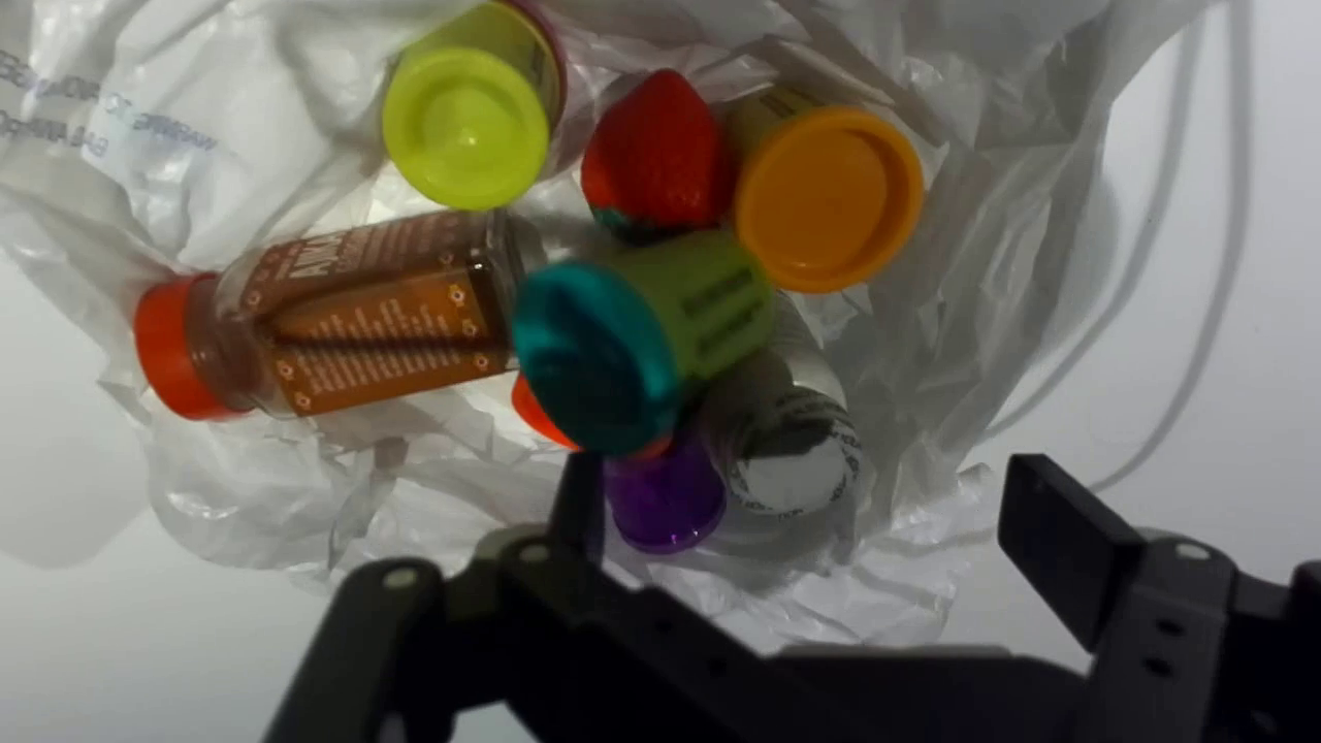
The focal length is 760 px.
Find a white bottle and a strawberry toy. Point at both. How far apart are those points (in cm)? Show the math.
White bottle: pixel (772, 419), depth ≈ 19.9 cm
Strawberry toy: pixel (657, 163), depth ≈ 19.7 cm
Difference across the image ≈ 7.3 cm
Depth difference = 19.9 − 19.7 = 0.2 cm
Distance = √(difference across the image² + depth difference²) = √(7.3² + 0.2²) = 7.3 cm
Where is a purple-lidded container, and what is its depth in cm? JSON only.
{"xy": [667, 488], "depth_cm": 22.4}
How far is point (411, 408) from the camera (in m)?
0.247
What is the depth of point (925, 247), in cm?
24.9
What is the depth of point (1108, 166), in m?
0.266
